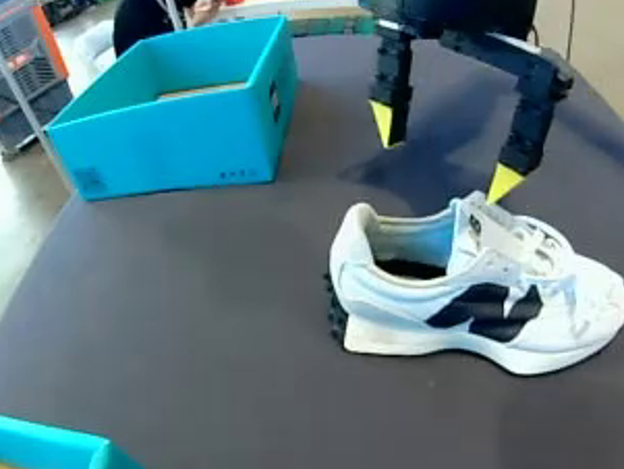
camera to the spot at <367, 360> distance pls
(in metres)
About 0.369 m from the camera.

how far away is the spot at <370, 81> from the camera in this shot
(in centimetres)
I'd estimate 80.1 cm.

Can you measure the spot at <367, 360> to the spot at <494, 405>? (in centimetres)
About 11.9 cm apart.

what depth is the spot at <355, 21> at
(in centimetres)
I'd say 191.8 cm.

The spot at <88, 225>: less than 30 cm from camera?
No

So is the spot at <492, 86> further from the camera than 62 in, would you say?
No

